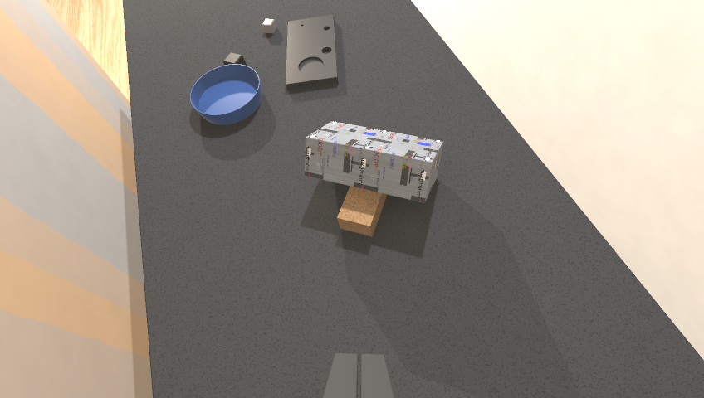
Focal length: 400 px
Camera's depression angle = 58 degrees
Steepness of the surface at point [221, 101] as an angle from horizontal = 0 degrees
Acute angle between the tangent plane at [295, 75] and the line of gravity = 89 degrees
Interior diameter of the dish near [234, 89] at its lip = 10.8cm
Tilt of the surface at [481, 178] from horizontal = 0 degrees
